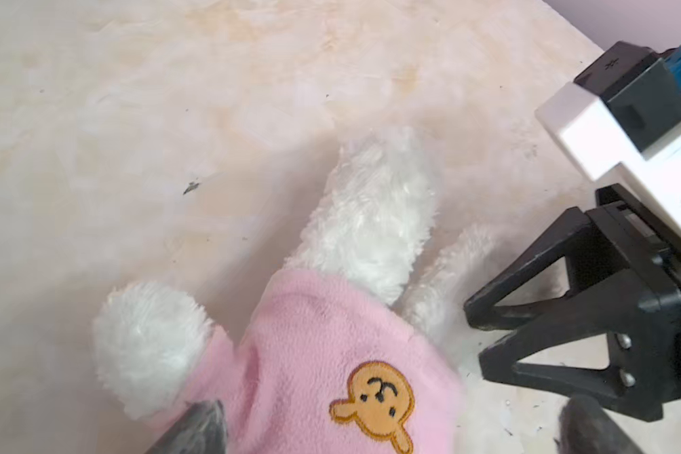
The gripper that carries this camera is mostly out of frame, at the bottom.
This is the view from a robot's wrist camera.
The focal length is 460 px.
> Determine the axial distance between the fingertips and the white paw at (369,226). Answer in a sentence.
To be level with the white paw at (369,226), the gripper must still advance 156 millimetres.
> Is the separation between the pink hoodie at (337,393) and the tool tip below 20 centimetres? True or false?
True
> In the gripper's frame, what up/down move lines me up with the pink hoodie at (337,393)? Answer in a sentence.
The up/down offset of the pink hoodie at (337,393) from the tool axis, in the tool frame, is 90 millimetres down.
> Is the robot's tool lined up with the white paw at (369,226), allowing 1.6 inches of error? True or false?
False
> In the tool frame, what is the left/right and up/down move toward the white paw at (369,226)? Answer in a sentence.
In the tool frame, pointing the fingers straight at the white paw at (369,226) calls for a shift of 8 millimetres left and 56 millimetres down.
